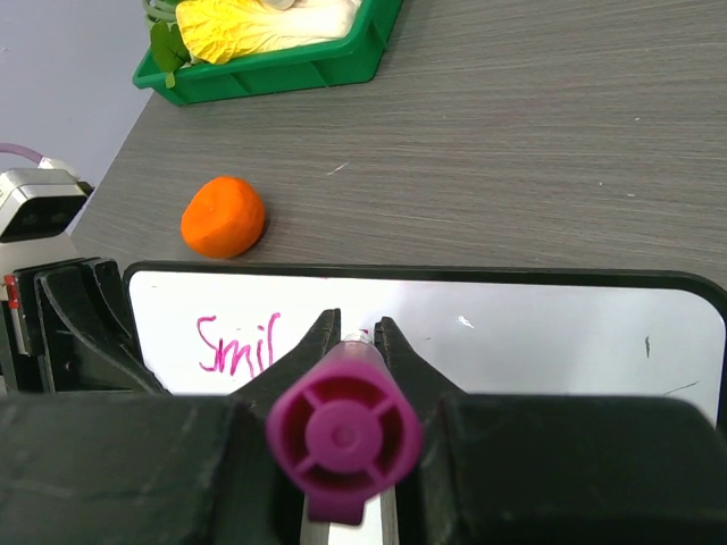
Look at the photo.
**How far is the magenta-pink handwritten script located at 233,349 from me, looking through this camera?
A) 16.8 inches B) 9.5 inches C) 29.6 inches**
B

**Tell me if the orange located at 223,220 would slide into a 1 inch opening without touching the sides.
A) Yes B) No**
B

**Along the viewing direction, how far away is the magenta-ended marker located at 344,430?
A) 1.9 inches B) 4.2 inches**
A

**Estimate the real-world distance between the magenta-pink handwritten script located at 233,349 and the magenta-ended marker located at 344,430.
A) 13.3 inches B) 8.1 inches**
B

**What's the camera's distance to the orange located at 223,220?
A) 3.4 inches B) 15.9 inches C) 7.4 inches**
B

